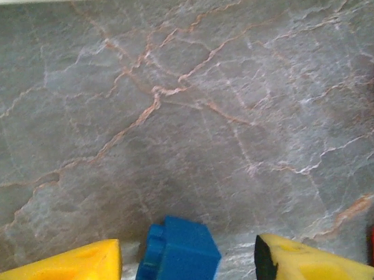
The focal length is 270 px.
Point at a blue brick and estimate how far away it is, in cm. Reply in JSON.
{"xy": [175, 266], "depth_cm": 8.7}
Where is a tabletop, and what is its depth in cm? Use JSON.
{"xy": [196, 107], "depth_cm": 11.7}
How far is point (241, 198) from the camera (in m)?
0.122
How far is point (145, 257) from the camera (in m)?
0.093
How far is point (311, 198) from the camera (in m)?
0.125
